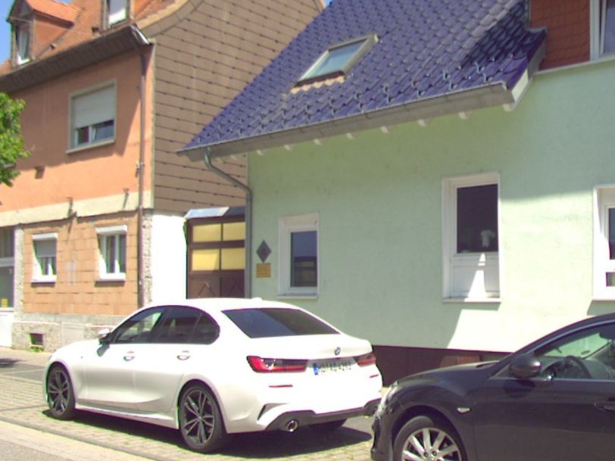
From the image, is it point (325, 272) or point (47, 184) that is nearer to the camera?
point (325, 272)

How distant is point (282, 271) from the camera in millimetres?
13689

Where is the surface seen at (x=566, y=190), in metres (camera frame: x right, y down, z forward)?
(3.43, -0.52, 9.70)

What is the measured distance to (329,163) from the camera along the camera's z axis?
12.9 meters

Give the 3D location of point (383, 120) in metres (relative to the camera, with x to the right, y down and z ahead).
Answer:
(1.12, -1.54, 10.96)

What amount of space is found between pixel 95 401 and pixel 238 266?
7.69 m

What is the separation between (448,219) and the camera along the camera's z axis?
36.6 feet

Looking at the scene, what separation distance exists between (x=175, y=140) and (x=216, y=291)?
342 cm

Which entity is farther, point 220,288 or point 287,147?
point 220,288

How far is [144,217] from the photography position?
16.9m

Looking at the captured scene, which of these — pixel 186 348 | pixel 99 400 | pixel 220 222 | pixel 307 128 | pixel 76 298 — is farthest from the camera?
pixel 76 298

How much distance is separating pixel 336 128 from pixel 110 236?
321 inches

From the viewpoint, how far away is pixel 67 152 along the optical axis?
19479 millimetres

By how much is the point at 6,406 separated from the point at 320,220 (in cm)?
546

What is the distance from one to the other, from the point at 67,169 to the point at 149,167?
3.58m

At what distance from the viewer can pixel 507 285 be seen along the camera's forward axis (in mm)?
10205

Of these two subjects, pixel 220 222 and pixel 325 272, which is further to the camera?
pixel 220 222

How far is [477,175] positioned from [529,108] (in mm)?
1180

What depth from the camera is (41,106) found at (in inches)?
811

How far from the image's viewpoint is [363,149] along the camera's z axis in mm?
12378

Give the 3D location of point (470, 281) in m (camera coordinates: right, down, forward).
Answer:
(2.41, 0.73, 10.88)

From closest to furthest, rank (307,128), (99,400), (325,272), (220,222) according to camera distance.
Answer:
1. (99,400)
2. (307,128)
3. (325,272)
4. (220,222)

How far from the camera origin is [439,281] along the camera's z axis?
11.1 metres
